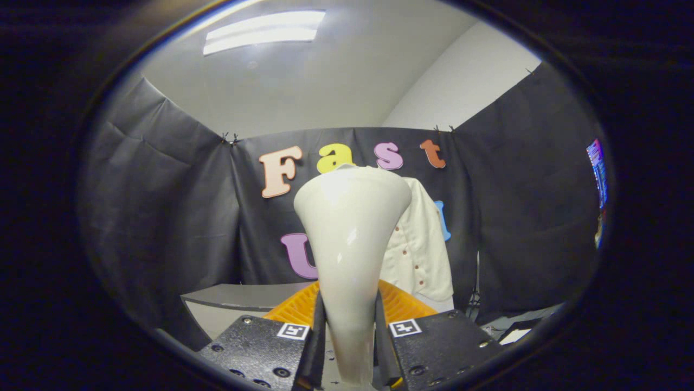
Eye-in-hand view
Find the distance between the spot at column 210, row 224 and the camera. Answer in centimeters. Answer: 62.7 cm
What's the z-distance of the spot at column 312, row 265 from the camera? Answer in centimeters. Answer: 83.4 cm
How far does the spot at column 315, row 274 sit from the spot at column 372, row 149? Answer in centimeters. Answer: 91.2 cm
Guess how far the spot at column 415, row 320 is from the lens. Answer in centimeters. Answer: 6.3 cm
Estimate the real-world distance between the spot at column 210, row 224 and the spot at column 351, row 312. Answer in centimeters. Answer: 84.0 cm
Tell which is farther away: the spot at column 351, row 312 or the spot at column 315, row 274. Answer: the spot at column 315, row 274
